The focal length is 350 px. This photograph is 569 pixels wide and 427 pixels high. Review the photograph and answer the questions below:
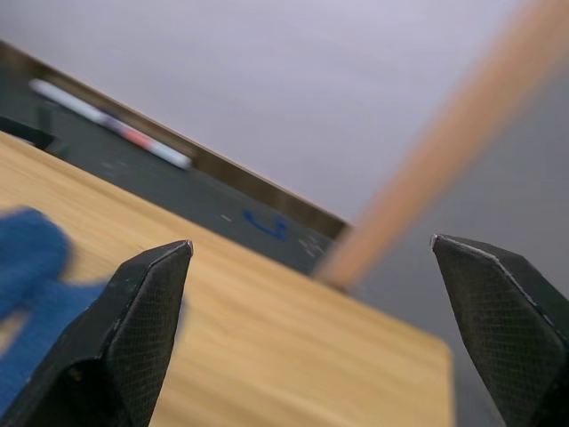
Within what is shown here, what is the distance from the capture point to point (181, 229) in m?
0.296

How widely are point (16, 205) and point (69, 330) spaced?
25.3cm

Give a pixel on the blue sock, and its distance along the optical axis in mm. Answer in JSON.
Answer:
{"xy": [28, 267], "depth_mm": 232}

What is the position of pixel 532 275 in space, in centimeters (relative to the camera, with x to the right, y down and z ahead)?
(5.1, 1.3, 7.1)

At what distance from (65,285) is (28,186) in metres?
0.096

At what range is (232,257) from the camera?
295 mm

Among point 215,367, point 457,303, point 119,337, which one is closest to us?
point 119,337

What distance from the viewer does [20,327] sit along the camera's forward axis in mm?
207

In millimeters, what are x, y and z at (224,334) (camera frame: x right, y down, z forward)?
(-44, 88, 249)

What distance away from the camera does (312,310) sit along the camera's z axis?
287mm

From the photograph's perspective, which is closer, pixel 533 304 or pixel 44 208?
pixel 533 304

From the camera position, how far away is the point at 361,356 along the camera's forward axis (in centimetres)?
27.3

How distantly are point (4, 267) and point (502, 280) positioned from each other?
27.6 cm

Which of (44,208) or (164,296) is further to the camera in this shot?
(44,208)

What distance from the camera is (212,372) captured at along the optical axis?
228mm

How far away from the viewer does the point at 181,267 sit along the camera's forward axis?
3.79 inches

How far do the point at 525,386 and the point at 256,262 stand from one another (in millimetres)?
246

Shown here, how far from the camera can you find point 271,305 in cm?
27.7
